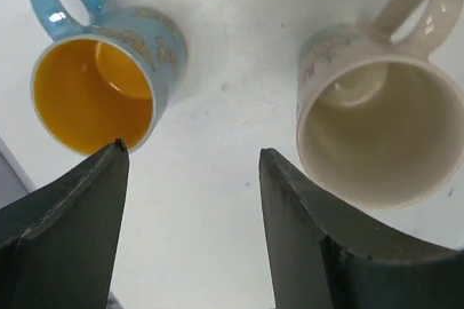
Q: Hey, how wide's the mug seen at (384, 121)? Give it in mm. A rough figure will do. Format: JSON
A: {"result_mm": 83}
